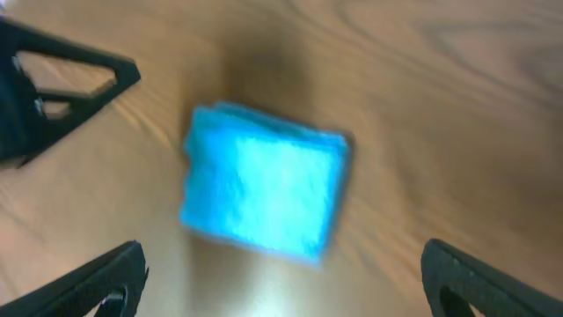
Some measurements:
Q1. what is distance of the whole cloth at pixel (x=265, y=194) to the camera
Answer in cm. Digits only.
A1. 26.1

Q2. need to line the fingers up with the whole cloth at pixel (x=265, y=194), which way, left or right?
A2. left

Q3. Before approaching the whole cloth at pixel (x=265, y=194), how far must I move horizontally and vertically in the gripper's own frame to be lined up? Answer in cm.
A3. left 1.3, down 6.8

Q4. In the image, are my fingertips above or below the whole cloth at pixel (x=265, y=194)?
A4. below

